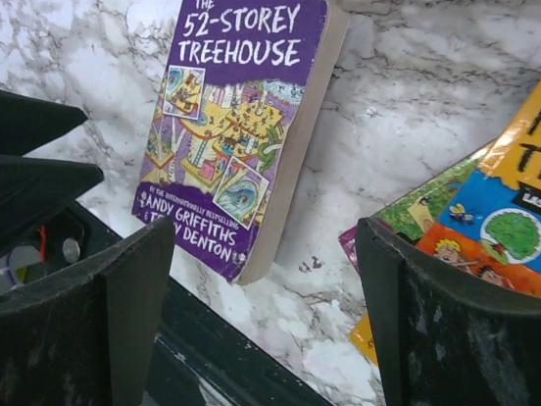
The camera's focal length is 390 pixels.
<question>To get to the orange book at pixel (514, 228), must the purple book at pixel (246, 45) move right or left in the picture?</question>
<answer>right</answer>
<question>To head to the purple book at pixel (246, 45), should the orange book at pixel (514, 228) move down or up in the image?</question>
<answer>up</answer>
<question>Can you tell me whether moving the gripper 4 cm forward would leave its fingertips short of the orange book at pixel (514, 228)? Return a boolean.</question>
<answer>False</answer>
